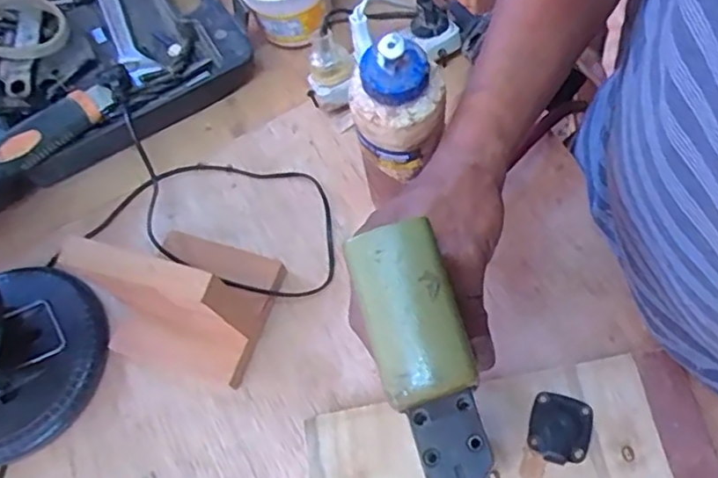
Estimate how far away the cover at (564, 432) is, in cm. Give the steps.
Edge pixels: (560, 394), (560, 465)
True size ≈ 5.1 cm
Size in the image = 465 − 394 = 71 px
Focal length ≈ 630 px
Depth = focal length × true size ÷ size in the image = 630 × 5.1 ÷ 71 = 45.3 cm
